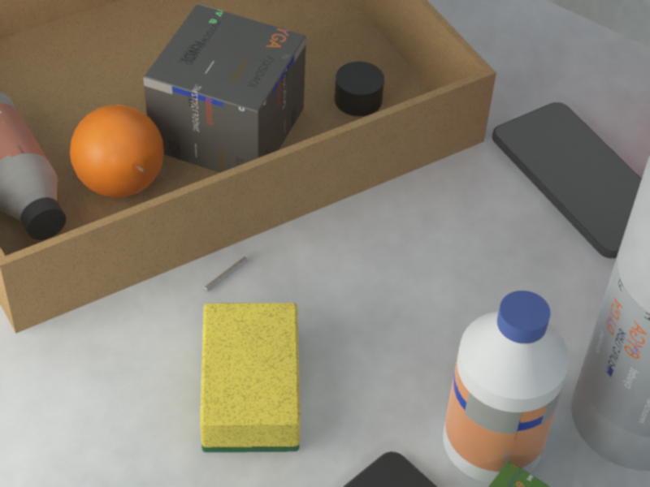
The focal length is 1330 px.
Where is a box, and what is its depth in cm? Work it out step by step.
Pixel: (226, 89)
Edges: (201, 167), (245, 18)
Apparent size = √((245 - 201)² + (167 - 18)²) = 155 px
True size ≈ 12.0 cm
Depth = focal length × true size / apparent size = 1330 × 12.0 / 155 = 103.0 cm
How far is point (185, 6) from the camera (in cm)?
116.5
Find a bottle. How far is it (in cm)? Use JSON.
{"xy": [27, 177], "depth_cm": 96.5}
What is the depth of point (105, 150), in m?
0.966
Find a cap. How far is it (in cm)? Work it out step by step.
Pixel: (359, 88)
Edges: (335, 89), (383, 89)
Apparent size = 383 - 335 = 48 px
True size ≈ 3.9 cm
Depth = focal length × true size / apparent size = 1330 × 3.9 / 48 = 108.1 cm
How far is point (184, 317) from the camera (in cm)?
94.9
